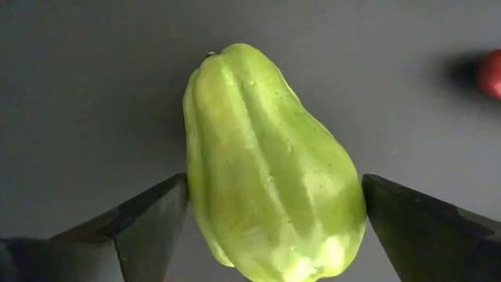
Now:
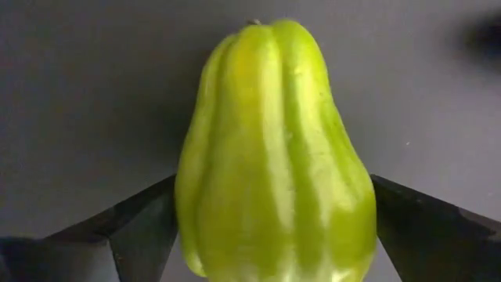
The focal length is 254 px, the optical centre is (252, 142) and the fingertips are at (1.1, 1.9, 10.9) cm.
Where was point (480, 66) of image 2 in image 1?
[456, 93]
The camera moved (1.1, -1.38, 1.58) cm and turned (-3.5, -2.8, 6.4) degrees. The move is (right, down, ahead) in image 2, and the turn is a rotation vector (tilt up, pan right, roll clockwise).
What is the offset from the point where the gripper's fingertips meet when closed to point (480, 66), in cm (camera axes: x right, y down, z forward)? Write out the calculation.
In image 1: (456, 93)
Lens distortion: small, but there's too little parallax to triangulate reliably
Estimated depth ≈ 11.8 cm
Right of the camera = (x - centre x) · depth / focal length = (480 - 252) · 11.8 / 254 = 10.6 cm
Down from the camera = (y - centre y) · depth / focal length = (66 - 142) · 11.8 / 254 = -3.5 cm
From the fingertips = (right, down, depth) - fingertips = (10.6, -3.5, 11.8) - (1.1, 1.9, 10.9) = (9.5, -5.4, 0.9) cm
Between the fingers? no
